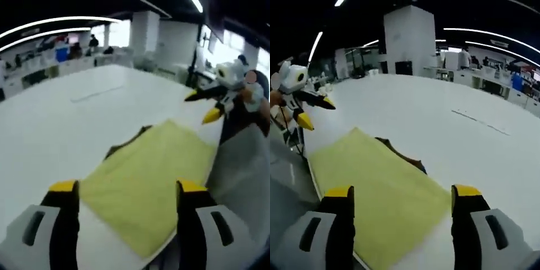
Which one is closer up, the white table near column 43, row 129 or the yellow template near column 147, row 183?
The yellow template.
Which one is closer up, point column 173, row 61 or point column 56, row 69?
Point column 56, row 69.
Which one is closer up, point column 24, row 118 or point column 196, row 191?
Point column 196, row 191.
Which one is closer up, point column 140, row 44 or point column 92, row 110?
Point column 92, row 110.
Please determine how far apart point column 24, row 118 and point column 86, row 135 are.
341 mm.
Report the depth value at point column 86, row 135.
323 mm.
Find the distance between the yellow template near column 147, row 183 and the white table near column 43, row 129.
363 mm.
